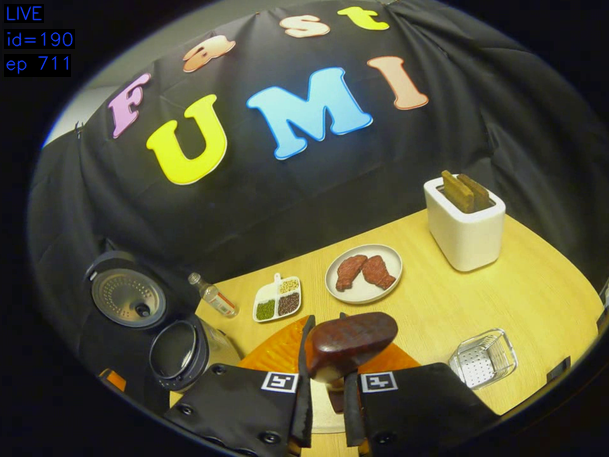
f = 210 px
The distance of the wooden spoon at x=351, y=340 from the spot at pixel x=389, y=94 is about 836 mm.
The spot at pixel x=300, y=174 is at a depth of 678 mm.
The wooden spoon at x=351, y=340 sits 61 mm from the camera.
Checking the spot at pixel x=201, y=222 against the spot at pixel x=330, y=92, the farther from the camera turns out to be the spot at pixel x=201, y=222.
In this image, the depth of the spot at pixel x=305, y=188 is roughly 698 mm.
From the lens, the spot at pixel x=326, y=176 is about 683 mm away.
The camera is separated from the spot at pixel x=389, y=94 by 554 mm.
